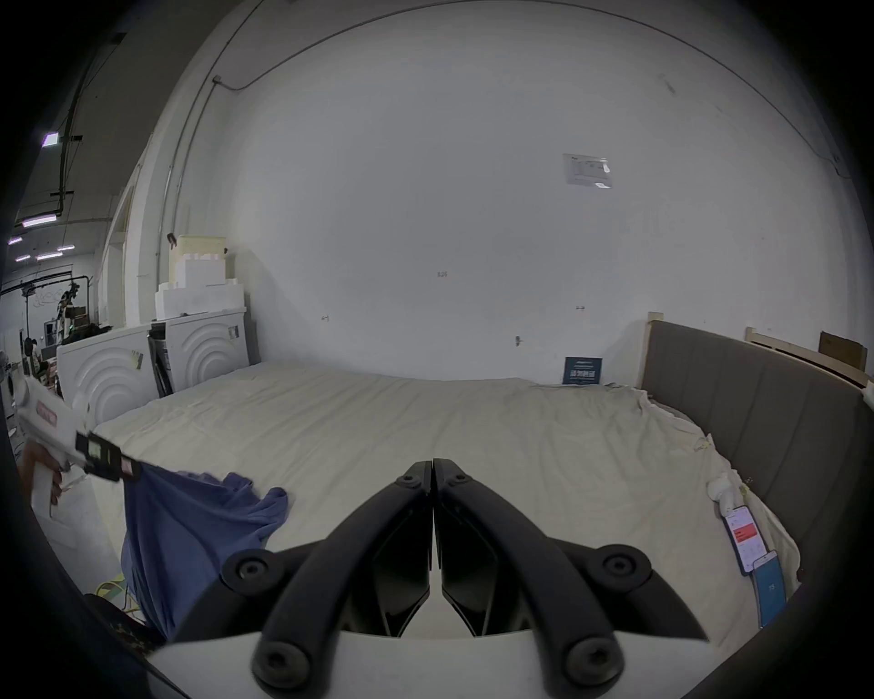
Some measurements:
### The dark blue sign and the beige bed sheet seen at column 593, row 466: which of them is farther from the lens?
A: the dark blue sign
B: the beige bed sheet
A

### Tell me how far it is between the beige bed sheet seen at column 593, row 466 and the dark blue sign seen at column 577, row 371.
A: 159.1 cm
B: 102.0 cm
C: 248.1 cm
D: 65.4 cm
D

